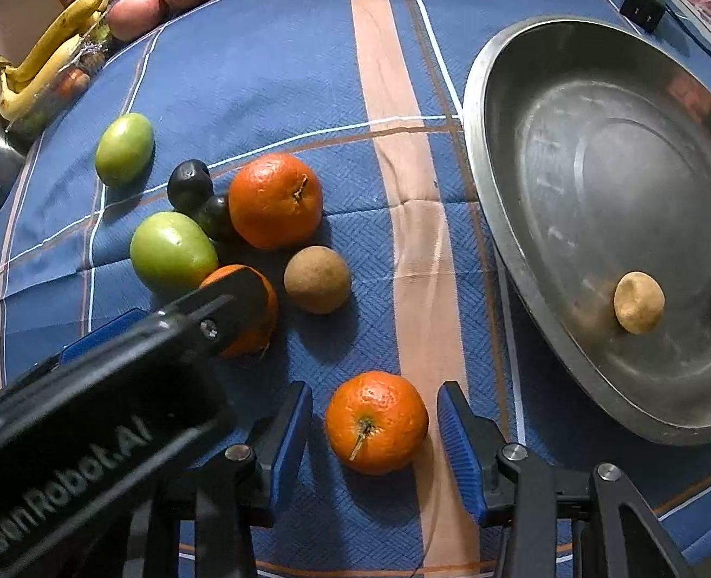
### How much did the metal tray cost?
I can't tell its price from here.

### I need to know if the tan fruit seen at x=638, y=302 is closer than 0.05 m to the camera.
no

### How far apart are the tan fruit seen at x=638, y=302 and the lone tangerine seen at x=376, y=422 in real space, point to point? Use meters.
0.113 m or so.

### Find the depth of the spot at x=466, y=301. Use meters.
Around 0.128 m.

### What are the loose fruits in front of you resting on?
A blue cloth with striped lines.

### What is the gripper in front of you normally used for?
Grasping and moving objects.

